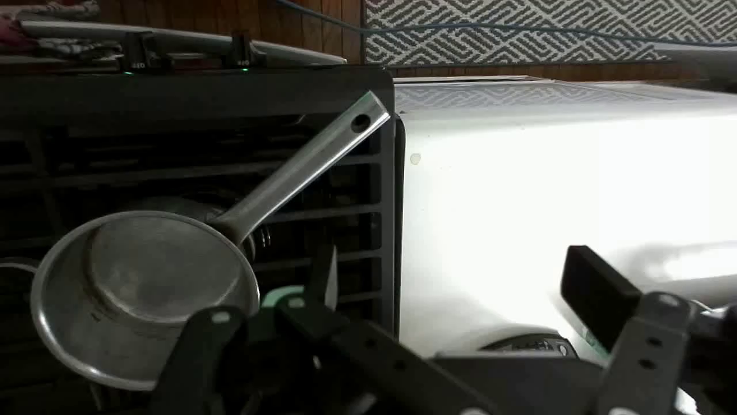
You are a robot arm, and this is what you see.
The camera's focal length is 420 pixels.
- dist the spot at pixel (x=617, y=106) to the white counter at (x=490, y=189): 0.18 m
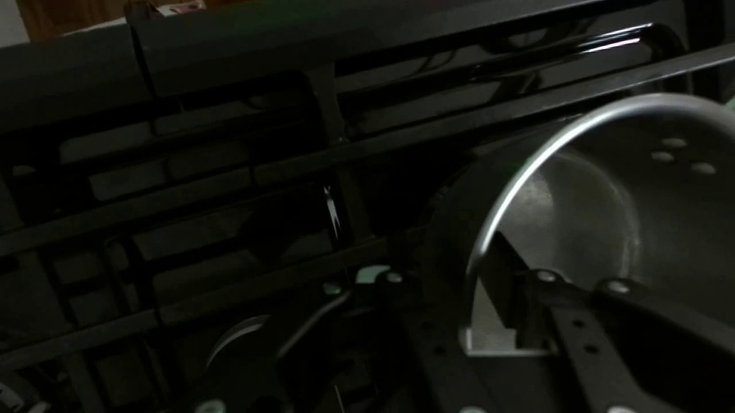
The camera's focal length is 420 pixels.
- dist the pot at (x=677, y=218) to the spot at pixel (x=536, y=387): 0.17 m
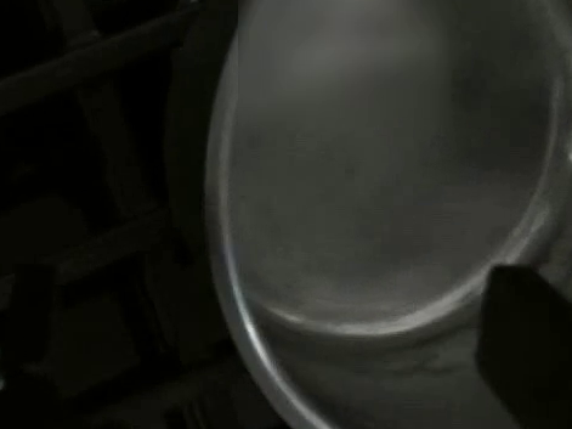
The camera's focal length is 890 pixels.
- dist the spot at pixel (x=145, y=43) to the spot at pixel (x=477, y=174): 0.11 m
